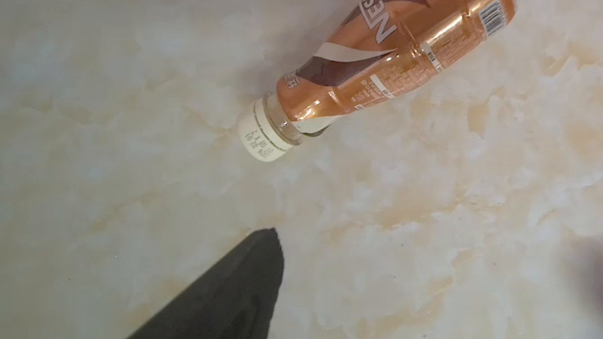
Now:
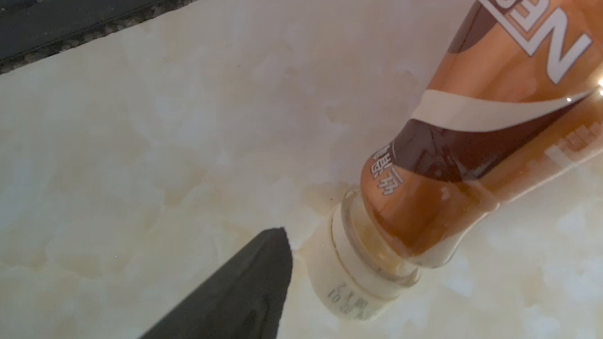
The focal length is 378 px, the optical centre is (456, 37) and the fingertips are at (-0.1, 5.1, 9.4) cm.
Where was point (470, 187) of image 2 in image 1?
[333, 93]
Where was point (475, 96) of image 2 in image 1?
[345, 45]
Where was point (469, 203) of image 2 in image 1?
[333, 105]
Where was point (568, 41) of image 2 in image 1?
[387, 25]
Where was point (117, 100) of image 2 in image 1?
[123, 19]
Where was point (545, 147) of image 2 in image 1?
[370, 74]
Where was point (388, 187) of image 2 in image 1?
[291, 85]
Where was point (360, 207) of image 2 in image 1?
[274, 99]
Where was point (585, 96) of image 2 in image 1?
[390, 53]
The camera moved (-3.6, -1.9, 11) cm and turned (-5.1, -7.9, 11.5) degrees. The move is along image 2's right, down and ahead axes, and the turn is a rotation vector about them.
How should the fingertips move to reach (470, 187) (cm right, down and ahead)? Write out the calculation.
In image 1: (333, 93)
Lens distortion: small
With the camera's turn undone = (333, 93) rotated by (5.1, 7.9, -11.5) degrees = (399, 75)
Parallax in y = 75 - 187 = -112 px
Pixels from centre = 75 - 37 = 38 px
Depth = (focal length · move down - pixels from centre · move ahead) / parallax = (378 · (-1.9) - 38 · 11) / (-112) = (-718.2 - 418) / (-112) = -1136.2 / (-112) = 10.1 cm
Right of the camera ≈ 0.4 cm
Down from the camera ≈ 3.8 cm
Offset = (right, down, depth) - fingertips = (0.4, 3.8, 10.1) - (-0.1, 5.1, 9.4) = (0.5, -1.3, 0.7) cm
Between the fingers? maybe
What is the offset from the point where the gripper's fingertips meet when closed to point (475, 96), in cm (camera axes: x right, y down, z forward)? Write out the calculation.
In image 1: (345, 45)
Lens distortion: small
With the camera's turn undone = (345, 45) rotated by (5.1, 7.9, -11.5) degrees = (400, 28)
Parallax in x = 400 - 475 = -75 px
Pixels from centre = 400 - 456 = -56 px
Depth = (focal length · move right - pixels from centre · move ahead) / parallax = (378 · (-3.6) - (-56) · 11) / (-75) = (-1360.8 - (-616)) / (-75) = -744.8 / (-75) = 9.9 cm
Right of the camera = (x - centre x) · depth / focal length = (475 - 456) · 9.9 / 378 = 0.5 cm
Down from the camera = (y - centre y) · depth / focal length = (96 - 37) · 9.9 / 378 = 1.5 cm
Offset = (right, down, depth) - fingertips = (0.5, 1.5, 9.9) - (-0.1, 5.1, 9.4) = (0.6, -3.6, 0.5) cm
Between the fingers? no
